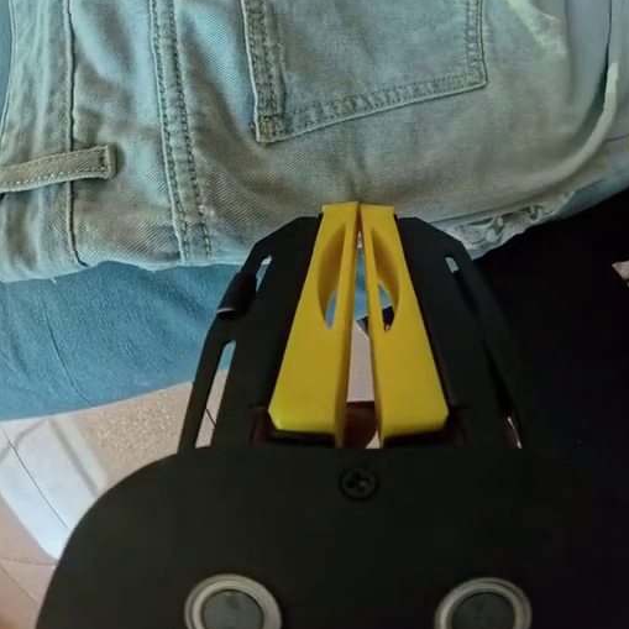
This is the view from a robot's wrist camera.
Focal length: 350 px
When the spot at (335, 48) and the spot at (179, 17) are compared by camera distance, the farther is the spot at (335, 48).
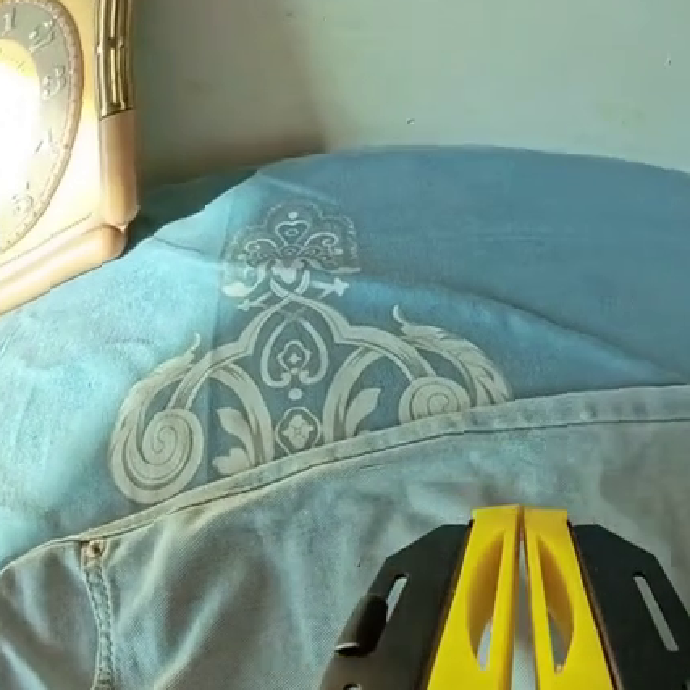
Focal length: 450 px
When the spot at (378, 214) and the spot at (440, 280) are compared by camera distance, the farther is the spot at (378, 214).
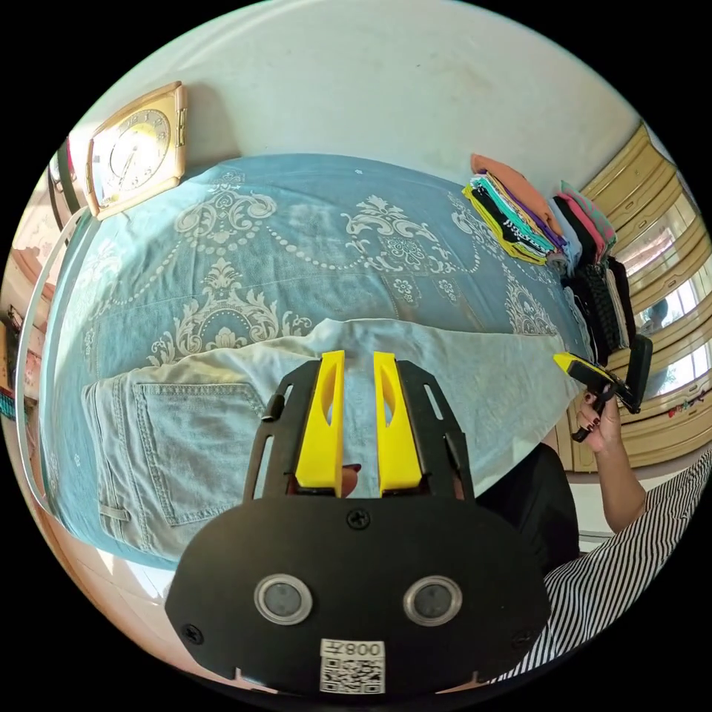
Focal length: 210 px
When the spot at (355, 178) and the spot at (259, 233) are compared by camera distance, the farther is the spot at (355, 178).
